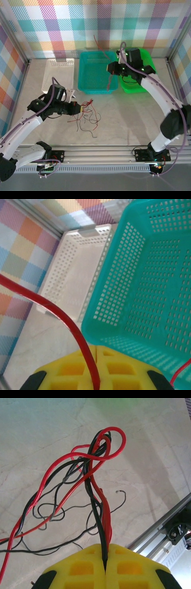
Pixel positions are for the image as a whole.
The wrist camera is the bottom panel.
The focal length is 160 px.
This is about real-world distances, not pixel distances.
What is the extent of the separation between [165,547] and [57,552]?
0.31 meters

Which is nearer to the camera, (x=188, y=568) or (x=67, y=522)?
(x=67, y=522)

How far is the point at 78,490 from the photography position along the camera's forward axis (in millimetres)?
301

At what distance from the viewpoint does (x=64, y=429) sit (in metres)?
0.30

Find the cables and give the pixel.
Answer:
[91,473]

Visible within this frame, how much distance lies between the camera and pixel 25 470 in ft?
0.84

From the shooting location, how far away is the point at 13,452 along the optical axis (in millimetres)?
249

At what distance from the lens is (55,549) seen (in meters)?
0.27

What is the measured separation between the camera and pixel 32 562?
249 mm

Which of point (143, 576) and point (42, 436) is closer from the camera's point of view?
point (143, 576)

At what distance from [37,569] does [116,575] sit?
0.23 metres

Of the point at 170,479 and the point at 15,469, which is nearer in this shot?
the point at 15,469

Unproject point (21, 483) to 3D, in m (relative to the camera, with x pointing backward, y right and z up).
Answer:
(-0.251, -0.116, 0.016)

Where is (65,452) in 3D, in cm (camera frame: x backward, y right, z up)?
(-29.3, -5.6, 7.6)

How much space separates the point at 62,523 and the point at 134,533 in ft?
0.59

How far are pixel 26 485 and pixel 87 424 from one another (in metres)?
0.18

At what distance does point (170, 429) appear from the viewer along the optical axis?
0.49 metres

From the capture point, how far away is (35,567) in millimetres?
251
